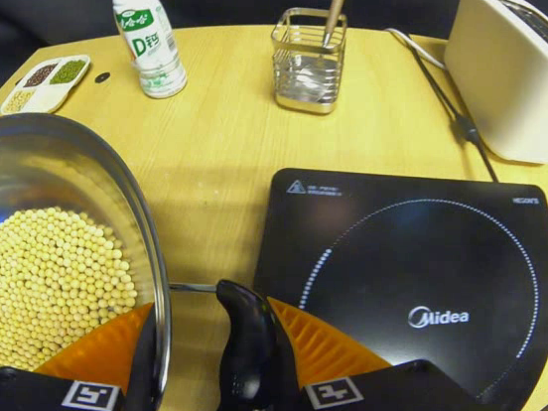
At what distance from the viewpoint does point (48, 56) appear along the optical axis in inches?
20.46

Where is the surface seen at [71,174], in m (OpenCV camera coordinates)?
(-0.131, -0.020, 0.179)

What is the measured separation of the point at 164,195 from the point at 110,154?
19.3 cm

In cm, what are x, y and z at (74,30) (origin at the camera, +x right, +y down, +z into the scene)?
(-44.5, -45.6, 52.7)

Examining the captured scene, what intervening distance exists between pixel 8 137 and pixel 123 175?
118mm

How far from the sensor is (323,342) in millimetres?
108

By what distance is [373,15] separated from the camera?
564 mm

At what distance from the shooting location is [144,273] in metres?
0.167

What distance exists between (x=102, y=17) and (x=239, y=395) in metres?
0.781

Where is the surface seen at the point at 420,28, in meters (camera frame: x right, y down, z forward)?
(0.365, -0.433, 0.577)

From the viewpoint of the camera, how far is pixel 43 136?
161 mm

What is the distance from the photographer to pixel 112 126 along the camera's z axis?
38.8 centimetres

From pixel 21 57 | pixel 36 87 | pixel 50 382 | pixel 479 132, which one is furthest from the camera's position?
pixel 21 57

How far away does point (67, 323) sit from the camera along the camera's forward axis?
164mm

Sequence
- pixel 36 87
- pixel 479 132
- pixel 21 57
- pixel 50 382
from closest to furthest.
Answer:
1. pixel 50 382
2. pixel 479 132
3. pixel 36 87
4. pixel 21 57

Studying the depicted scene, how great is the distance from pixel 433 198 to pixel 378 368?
0.207 m

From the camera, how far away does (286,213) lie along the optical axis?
25.6 cm

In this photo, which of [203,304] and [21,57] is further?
[21,57]

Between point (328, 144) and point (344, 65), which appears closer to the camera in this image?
point (328, 144)

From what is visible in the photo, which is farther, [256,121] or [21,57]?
[21,57]

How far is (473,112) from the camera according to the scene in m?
0.342

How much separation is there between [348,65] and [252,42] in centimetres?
17.2

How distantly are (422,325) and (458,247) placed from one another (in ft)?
0.247
